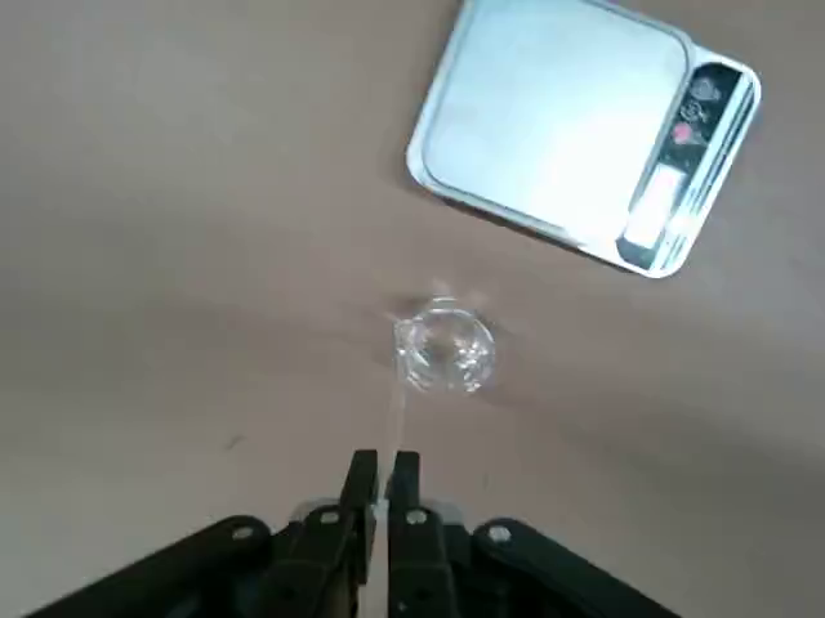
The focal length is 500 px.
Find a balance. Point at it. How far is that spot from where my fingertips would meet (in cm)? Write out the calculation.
Where the fingertips would meet: at (388, 478), depth ~ 15.6 cm
Balance: at (580, 129), depth ~ 31.8 cm
Forward = object depth - fingertip depth = 31.8 - 15.6 = 16.2 cm
Right of the fingertips ~ 11.4 cm
Down from the fingertips ~ -17.0 cm
Straight-line distance = sqrt(forward**2 + right**2 + down**2) = sqrt(16.2**2 + 11.4**2 + (-17.0)**2) = 26.1 cm
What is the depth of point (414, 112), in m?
0.35
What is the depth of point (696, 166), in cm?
33.2
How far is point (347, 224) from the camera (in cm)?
36.8
